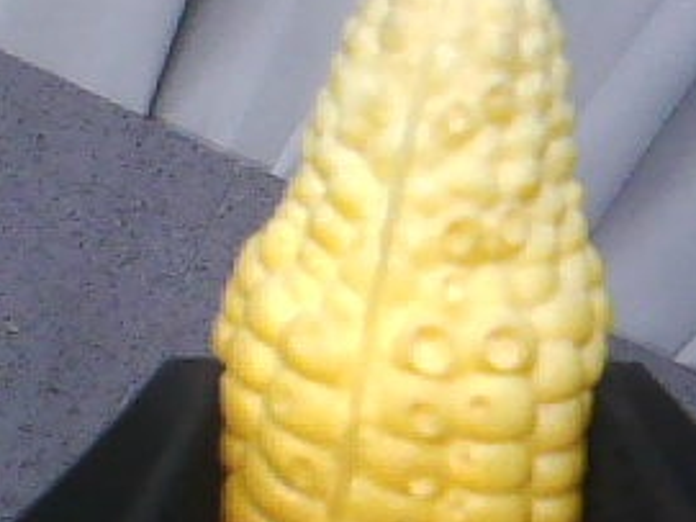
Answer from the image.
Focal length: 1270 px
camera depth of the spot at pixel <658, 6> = 568 millimetres
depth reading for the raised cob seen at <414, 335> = 107 millimetres
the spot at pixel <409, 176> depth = 108 millimetres
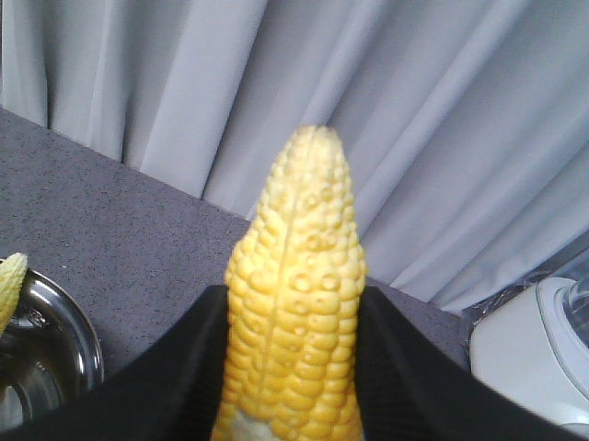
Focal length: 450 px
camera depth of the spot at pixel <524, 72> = 497 millimetres
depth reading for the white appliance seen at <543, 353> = 533 millimetres
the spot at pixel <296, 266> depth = 107 millimetres
